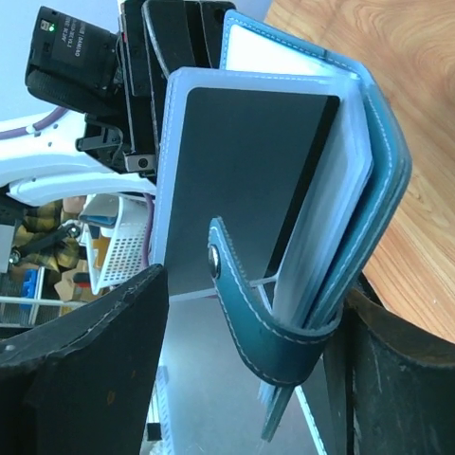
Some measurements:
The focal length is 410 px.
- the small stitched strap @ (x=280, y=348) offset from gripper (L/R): 0.5 in to the right
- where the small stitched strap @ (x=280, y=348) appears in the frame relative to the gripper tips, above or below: below
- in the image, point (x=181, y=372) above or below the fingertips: below
